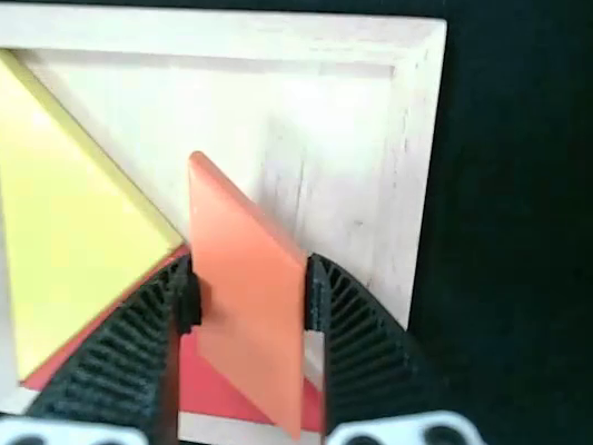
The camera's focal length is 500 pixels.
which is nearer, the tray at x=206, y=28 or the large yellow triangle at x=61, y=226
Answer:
the tray
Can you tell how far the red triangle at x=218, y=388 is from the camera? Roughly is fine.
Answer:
about 16 centimetres
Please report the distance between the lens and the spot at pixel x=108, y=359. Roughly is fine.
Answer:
about 9 centimetres
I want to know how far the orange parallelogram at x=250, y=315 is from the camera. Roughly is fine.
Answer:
about 13 centimetres
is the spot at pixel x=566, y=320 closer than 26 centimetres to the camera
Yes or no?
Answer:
yes
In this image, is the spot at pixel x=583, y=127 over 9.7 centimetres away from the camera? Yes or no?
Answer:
yes
